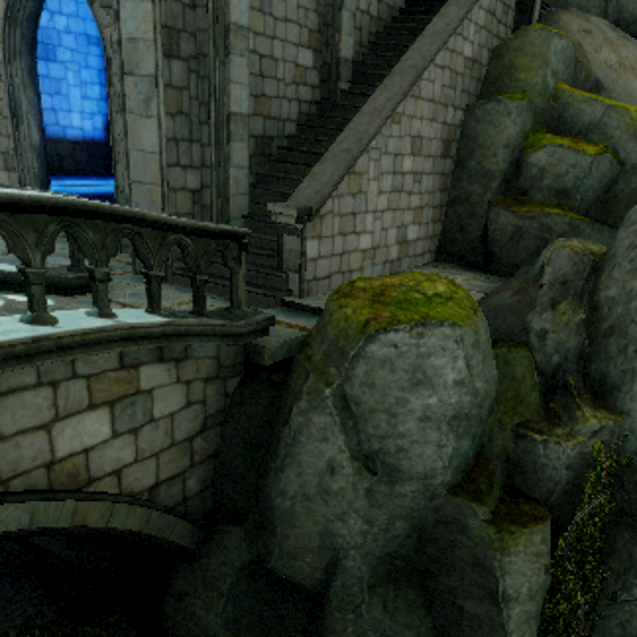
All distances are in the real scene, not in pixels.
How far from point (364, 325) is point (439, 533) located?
115 inches

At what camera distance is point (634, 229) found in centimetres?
851

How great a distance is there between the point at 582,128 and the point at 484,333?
791 centimetres

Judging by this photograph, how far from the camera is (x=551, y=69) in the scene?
14028 mm

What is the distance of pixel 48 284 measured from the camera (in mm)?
9743

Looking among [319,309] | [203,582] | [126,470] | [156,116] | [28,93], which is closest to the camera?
[126,470]

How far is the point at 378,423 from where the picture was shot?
25.2 ft

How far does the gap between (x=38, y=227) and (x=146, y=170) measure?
5.03m

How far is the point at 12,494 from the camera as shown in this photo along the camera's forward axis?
620cm

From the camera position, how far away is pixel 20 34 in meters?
14.1

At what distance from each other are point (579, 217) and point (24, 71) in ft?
37.3

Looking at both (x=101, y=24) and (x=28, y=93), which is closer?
(x=101, y=24)

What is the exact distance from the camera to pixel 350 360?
7541mm

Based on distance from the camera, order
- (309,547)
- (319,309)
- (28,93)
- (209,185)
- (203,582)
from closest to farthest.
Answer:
(309,547), (203,582), (319,309), (209,185), (28,93)

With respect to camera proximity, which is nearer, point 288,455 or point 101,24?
point 288,455

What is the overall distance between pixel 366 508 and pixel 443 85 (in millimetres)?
8992

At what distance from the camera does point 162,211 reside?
36.3ft

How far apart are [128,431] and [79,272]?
3839 millimetres

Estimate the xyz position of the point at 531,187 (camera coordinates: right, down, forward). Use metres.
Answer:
(4.67, -2.76, 13.42)

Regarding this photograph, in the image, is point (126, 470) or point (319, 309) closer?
point (126, 470)

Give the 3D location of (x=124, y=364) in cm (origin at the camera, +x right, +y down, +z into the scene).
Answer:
(-197, 55, 709)

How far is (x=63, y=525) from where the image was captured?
671 centimetres

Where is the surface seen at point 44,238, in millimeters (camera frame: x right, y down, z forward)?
(-2388, -651, 6341)
